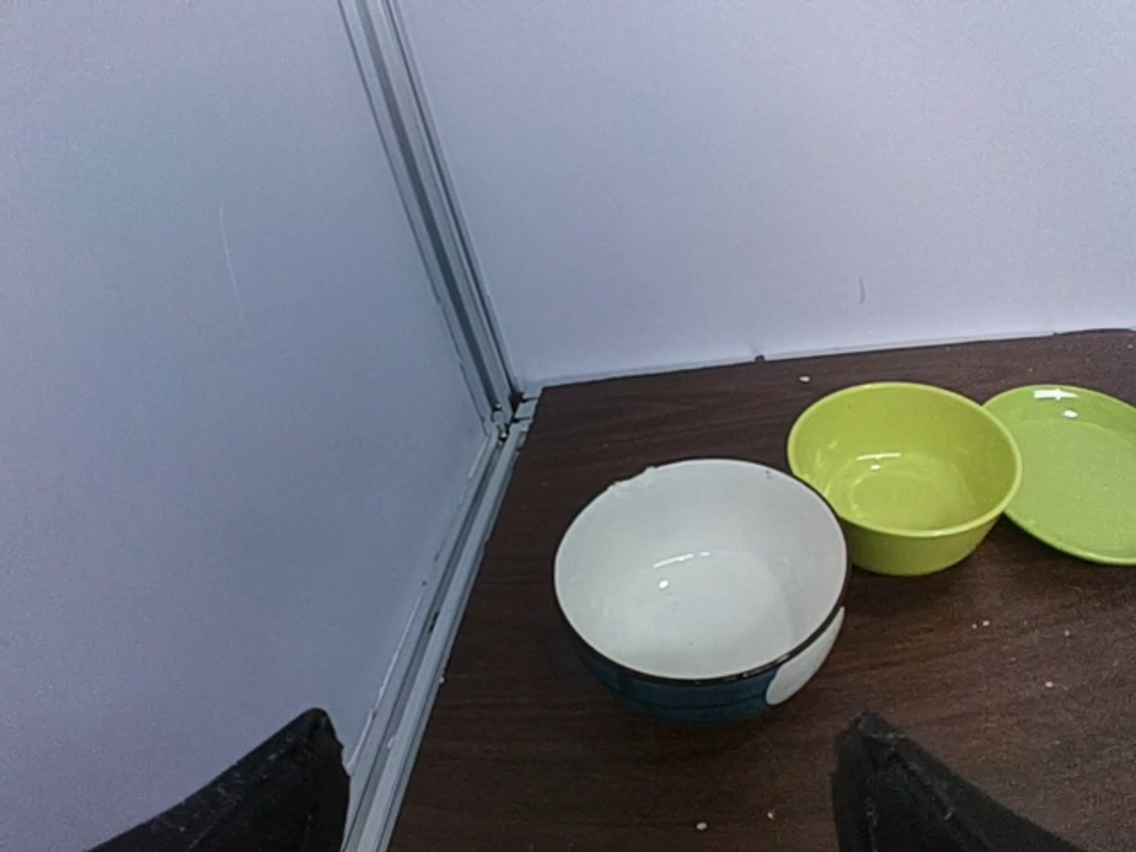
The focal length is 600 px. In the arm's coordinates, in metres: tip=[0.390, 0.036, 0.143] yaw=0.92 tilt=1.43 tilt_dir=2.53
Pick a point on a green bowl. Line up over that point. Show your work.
Green bowl: at (916, 469)
Spot straight below the gripper: below the picture
Error right in the picture ~ 0.156 m
Error up in the picture ~ 0.187 m
Picture right, in the arm's axes = (cos(yaw), sin(yaw)) = (cos(0.92), sin(0.92)) = (0.606, 0.796)
Picture up, in the arm's axes = (-sin(yaw), cos(yaw)) = (-0.796, 0.606)
Move = error right * picture right + error up * picture up = 0.156 * (0.606, 0.796) + 0.187 * (-0.796, 0.606) = (-0.054, 0.237) m
New position = tip + move = (0.390, 0.036) + (-0.054, 0.237) = (0.336, 0.273) m
Length of the move = sqrt((-0.054)**2 + 0.237**2) = 0.243 m
Lined up before the move (within 0.02 m)? 0.243 >= 0.02, so no
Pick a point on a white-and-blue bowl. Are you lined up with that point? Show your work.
White-and-blue bowl: at (700, 572)
Spot straight below the gripper: below the picture
Error right in the picture ~ 0.027 m
Error up in the picture ~ 0.136 m
Picture right, in the arm's axes = (cos(yaw), sin(yaw)) = (cos(0.92), sin(0.92)) = (0.606, 0.796)
Picture up, in the arm's axes = (-sin(yaw), cos(yaw)) = (-0.796, 0.606)
Move = error right * picture right + error up * picture up = 0.027 * (0.606, 0.796) + 0.136 * (-0.796, 0.606) = (-0.092, 0.104) m
New position = tip + move = (0.390, 0.036) + (-0.092, 0.104) = (0.298, 0.140) m
Length of the move = sqrt((-0.092)**2 + 0.104**2) = 0.139 m
Lined up (within 0.02 m)? 0.139 >= 0.02, so no
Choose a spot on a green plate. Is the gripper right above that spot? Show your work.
Green plate: at (1074, 433)
Spot straight below the gripper: below the picture
Error right in the picture ~ 0.285 m
Error up in the picture ~ 0.200 m
Picture right, in the arm's axes = (cos(yaw), sin(yaw)) = (cos(0.92), sin(0.92)) = (0.606, 0.796)
Picture up, in the arm's axes = (-sin(yaw), cos(yaw)) = (-0.796, 0.606)
Move = error right * picture right + error up * picture up = 0.285 * (0.606, 0.796) + 0.200 * (-0.796, 0.606) = (0.014, 0.348) m
New position = tip + move = (0.390, 0.036) + (0.014, 0.348) = (0.404, 0.384) m
Length of the move = sqrt(0.014**2 + 0.348**2) = 0.348 m
Lined up (within 0.02 m)? 0.348 >= 0.02, so no
